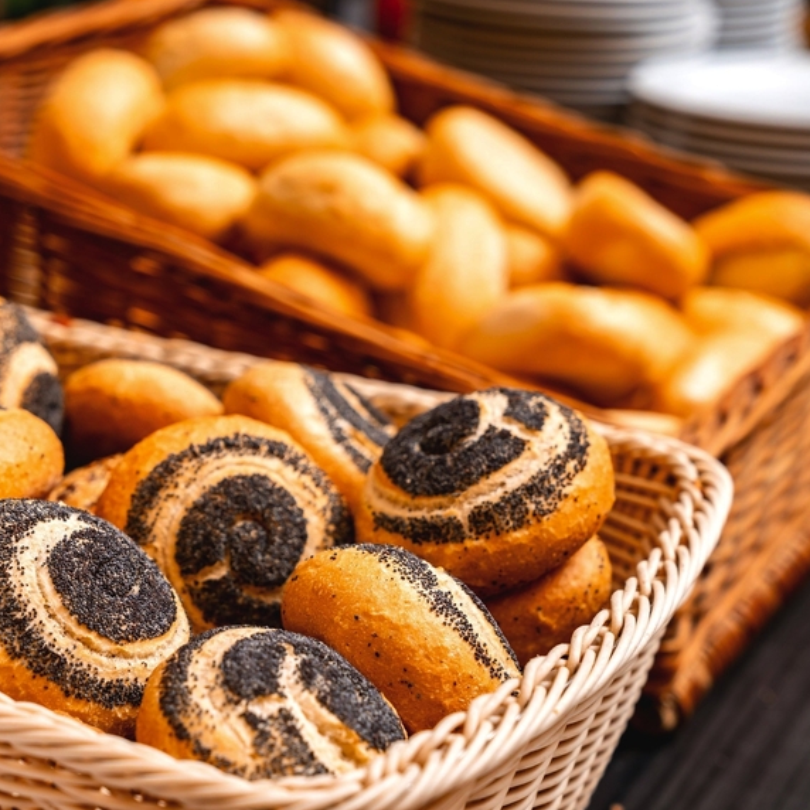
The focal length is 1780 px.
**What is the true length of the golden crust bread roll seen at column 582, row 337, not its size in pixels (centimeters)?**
11.0 cm

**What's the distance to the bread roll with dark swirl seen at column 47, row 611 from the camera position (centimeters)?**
60.2 cm

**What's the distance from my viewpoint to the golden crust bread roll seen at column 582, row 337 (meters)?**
0.876 m

